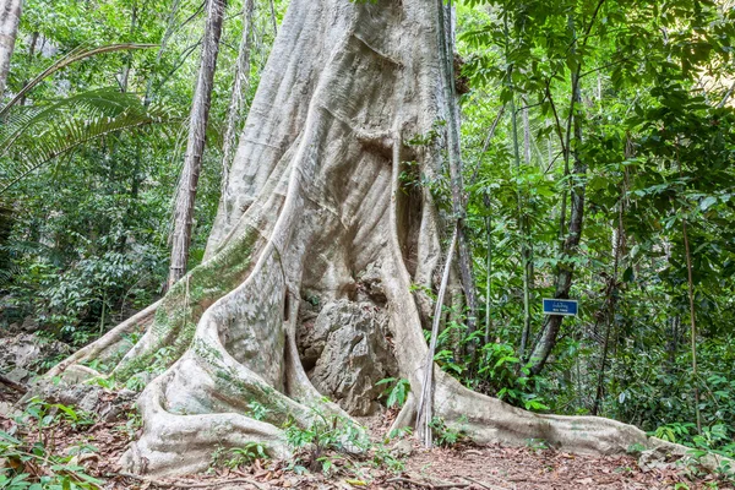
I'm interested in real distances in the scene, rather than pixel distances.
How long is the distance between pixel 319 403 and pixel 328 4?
16.6 feet

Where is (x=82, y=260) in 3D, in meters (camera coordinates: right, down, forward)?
(-3.77, 0.20, 6.54)

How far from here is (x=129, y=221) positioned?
22.8 feet

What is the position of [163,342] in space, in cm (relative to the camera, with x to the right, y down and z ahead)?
(-166, 79, 401)

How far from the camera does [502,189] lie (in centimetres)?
419

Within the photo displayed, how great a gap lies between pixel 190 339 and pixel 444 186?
285 centimetres

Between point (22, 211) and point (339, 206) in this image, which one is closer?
point (339, 206)

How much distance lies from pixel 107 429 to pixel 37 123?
4281 millimetres

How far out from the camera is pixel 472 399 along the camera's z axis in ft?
12.8

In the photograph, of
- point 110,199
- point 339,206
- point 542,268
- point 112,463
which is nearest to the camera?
point 112,463

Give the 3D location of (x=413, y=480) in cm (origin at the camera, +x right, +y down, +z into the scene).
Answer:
(26, 132, 277)

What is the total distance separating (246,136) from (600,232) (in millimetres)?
3887

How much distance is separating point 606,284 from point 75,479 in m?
4.22

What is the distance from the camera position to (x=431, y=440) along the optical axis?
12.2ft

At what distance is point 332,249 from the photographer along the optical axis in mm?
5309

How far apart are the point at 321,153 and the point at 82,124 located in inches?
120

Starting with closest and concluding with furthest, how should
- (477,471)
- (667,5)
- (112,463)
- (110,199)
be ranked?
(112,463), (477,471), (667,5), (110,199)

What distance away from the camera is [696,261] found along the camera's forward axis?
3.94m

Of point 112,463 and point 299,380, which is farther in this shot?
point 299,380

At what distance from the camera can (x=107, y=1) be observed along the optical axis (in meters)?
10.7

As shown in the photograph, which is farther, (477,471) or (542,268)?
(542,268)

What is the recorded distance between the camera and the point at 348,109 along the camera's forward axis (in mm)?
5844

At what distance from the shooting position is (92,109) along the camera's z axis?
6.00m
